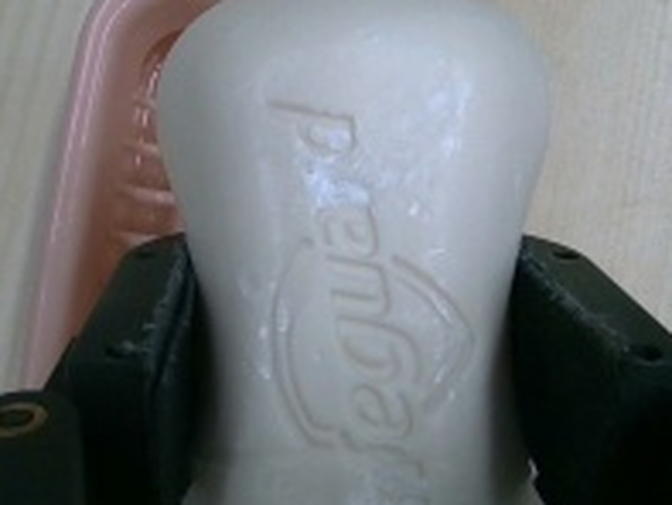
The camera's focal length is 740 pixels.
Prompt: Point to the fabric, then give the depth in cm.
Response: I can't see the fabric here.

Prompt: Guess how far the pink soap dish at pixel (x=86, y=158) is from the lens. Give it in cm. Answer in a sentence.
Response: The z-distance from the camera to the pink soap dish at pixel (x=86, y=158) is 14.4 centimeters.

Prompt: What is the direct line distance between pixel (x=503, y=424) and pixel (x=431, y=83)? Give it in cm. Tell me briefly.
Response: Straight-line distance, pixel (x=503, y=424) to pixel (x=431, y=83): 3.7 centimeters.

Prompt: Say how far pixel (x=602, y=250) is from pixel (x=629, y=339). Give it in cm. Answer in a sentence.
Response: A straight line from pixel (x=602, y=250) to pixel (x=629, y=339) would be 10.8 centimeters long.

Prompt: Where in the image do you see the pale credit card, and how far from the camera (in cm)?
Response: I can't answer that: there isn't a pale credit card in the photo.

